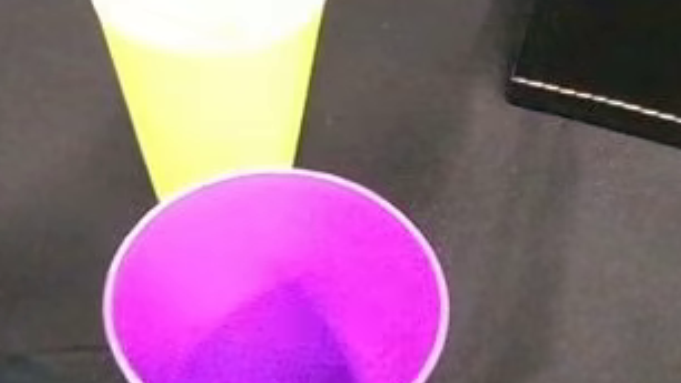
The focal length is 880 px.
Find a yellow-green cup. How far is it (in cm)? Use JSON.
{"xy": [208, 3], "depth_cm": 26.9}
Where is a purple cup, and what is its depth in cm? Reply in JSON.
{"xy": [277, 299], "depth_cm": 20.7}
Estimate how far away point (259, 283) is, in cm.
20.3
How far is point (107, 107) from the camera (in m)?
0.327
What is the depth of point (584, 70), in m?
0.294
